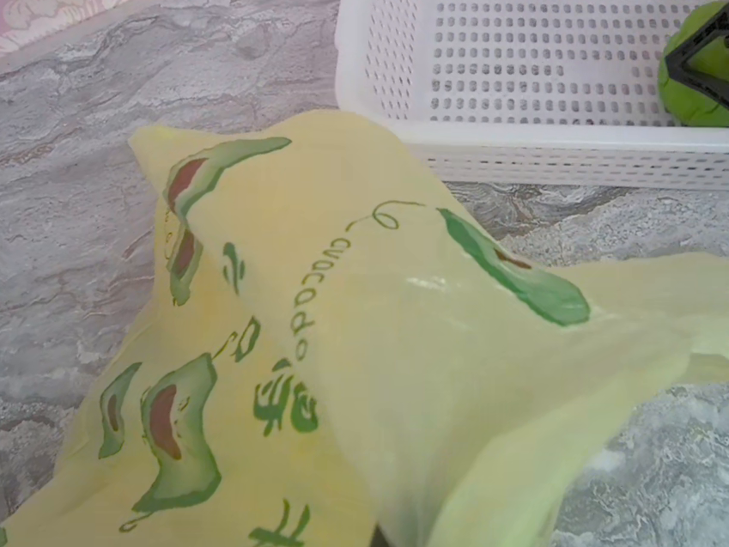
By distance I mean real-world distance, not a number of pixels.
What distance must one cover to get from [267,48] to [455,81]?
0.16m

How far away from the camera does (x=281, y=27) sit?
47.8cm

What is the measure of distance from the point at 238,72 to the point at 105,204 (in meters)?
0.14

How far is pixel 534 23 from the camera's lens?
0.44 meters

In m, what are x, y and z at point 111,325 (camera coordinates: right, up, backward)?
(-0.161, -0.028, -0.399)

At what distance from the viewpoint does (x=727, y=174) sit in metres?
0.34

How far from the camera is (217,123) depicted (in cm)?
44.9

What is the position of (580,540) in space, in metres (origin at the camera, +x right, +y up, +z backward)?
(0.116, -0.129, -0.316)

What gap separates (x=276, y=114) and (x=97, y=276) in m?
0.16

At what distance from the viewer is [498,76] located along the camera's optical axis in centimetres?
42.3

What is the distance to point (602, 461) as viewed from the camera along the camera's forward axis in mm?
327

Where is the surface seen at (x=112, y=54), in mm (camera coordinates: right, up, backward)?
(-210, 175, -491)

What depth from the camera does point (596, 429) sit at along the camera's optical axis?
85 mm

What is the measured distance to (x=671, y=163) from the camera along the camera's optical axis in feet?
1.10

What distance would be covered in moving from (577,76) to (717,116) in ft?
0.34

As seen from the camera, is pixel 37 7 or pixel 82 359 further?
pixel 37 7

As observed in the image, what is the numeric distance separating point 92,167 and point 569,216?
0.35 meters

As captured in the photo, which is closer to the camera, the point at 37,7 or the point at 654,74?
the point at 654,74

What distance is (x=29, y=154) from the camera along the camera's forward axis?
1.515 ft
